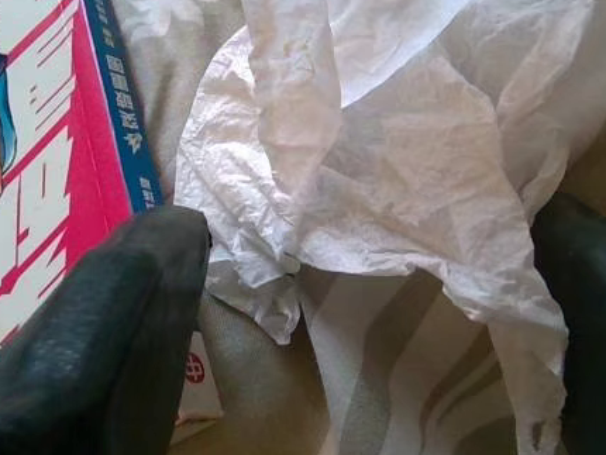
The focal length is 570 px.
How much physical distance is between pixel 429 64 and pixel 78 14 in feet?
0.315

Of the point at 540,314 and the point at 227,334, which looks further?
the point at 227,334

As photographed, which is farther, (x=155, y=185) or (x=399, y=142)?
(x=155, y=185)

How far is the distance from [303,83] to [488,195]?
0.034 m

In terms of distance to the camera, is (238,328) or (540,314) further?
(238,328)

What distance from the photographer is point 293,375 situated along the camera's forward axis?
0.358 ft

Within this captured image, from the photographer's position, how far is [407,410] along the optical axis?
9.8 centimetres

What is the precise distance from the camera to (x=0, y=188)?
132 millimetres

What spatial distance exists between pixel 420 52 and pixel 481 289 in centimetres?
3.7

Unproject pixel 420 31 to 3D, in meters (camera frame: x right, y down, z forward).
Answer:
(0.018, -0.030, 0.084)

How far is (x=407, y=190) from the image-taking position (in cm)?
8.2

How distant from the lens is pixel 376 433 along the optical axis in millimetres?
98

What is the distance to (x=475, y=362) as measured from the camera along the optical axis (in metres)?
0.092

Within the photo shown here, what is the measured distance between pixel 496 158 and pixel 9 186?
0.108m

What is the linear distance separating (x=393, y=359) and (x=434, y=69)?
50mm

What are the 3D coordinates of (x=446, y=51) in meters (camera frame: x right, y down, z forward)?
(0.022, -0.027, 0.083)

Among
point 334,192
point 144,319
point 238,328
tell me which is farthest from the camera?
point 238,328

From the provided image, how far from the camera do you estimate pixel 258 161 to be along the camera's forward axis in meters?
0.108

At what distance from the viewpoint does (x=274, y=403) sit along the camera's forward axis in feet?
0.357

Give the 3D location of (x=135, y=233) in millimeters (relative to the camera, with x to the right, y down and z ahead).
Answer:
(-23, 1, 81)

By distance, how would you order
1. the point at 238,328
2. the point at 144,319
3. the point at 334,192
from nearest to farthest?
the point at 144,319
the point at 334,192
the point at 238,328

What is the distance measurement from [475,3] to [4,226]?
10.8cm

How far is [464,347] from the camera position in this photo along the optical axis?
93 millimetres
